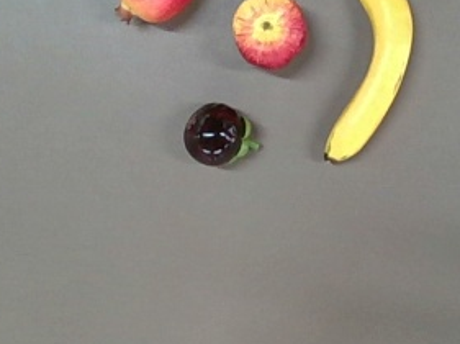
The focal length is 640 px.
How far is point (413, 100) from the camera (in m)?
0.640
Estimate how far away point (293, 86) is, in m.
0.646
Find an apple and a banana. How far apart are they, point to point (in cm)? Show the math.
Apple: pixel (269, 23), depth ≈ 57.4 cm
Banana: pixel (385, 5), depth ≈ 59.1 cm
Gap across the image ≈ 11.1 cm
Depth gap = 59.1 - 57.4 = 1.7 cm
Straight-line distance = sqrt(gap across the image^2 + depth gap^2) = sqrt(11.1^2 + 1.7^2) = 11.2 cm
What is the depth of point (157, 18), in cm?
59.7
